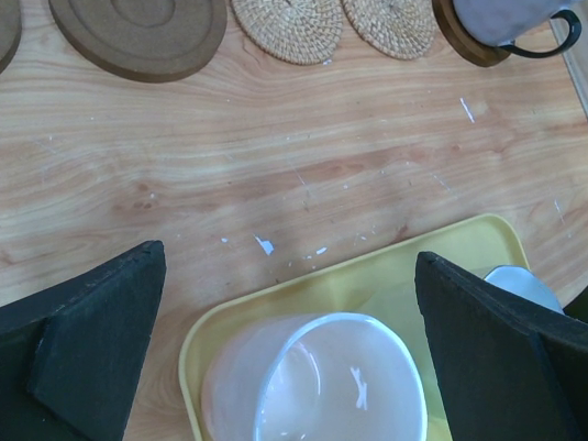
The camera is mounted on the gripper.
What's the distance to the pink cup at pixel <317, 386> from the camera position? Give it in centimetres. 25.7
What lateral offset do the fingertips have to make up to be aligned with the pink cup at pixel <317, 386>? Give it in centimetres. 1.7 to the right
